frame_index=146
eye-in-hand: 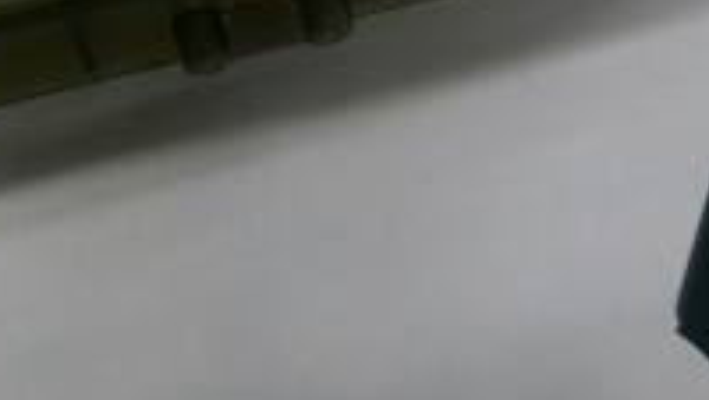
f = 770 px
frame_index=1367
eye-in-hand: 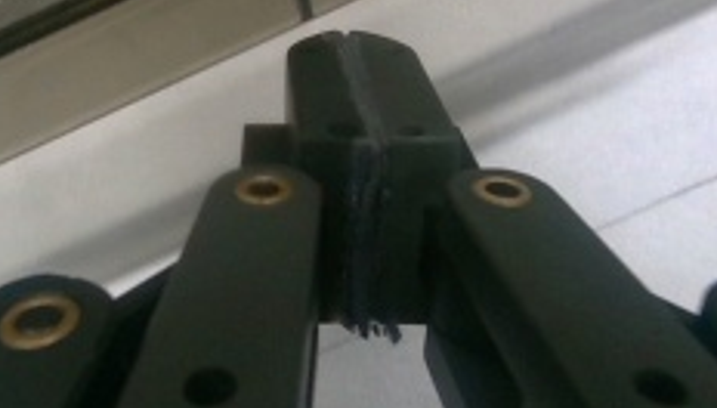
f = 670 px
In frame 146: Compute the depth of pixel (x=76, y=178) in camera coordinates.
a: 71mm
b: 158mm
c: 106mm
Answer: b
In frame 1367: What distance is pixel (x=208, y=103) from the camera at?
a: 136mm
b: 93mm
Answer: a
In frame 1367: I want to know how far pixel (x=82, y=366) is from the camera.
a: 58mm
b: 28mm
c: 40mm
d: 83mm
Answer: a
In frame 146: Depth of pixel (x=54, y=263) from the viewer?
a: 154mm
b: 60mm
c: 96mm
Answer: a
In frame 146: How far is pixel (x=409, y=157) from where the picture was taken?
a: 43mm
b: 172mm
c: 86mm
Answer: b
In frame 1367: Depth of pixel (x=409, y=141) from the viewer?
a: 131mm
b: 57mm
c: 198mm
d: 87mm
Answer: d
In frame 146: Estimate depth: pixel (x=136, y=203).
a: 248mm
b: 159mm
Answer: b
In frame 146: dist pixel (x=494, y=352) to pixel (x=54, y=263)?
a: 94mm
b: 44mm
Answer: a
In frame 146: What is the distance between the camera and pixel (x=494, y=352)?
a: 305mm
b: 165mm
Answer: b
